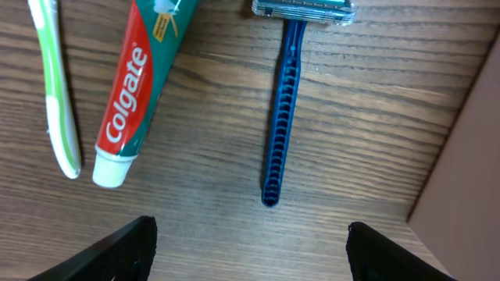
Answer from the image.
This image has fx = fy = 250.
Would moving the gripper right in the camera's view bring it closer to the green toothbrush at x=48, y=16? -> No
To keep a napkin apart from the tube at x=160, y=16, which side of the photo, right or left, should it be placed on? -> Right
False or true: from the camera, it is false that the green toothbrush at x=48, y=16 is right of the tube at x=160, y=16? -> True
